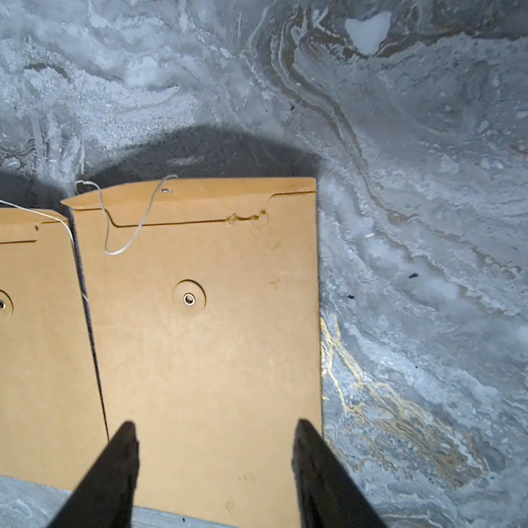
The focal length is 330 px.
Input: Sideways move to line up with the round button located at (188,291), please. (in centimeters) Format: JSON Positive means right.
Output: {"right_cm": -2.2}
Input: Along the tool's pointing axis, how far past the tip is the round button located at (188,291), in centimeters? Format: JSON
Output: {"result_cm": 13.2}
